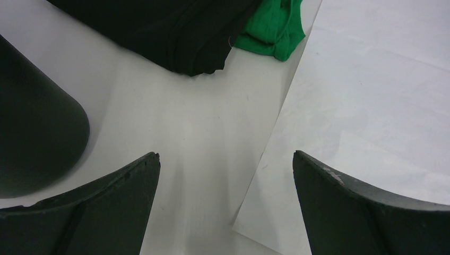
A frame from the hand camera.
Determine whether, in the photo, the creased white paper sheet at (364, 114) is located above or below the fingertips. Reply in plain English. In the photo, the creased white paper sheet at (364, 114) is above the fingertips.
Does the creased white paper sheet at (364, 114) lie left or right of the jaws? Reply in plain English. From the hand's current position, the creased white paper sheet at (364, 114) is to the right.
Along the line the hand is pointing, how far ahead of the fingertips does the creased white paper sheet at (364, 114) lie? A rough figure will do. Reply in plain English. Only counting the approach direction, the creased white paper sheet at (364, 114) is forward of the fingertip plane by 7 cm.
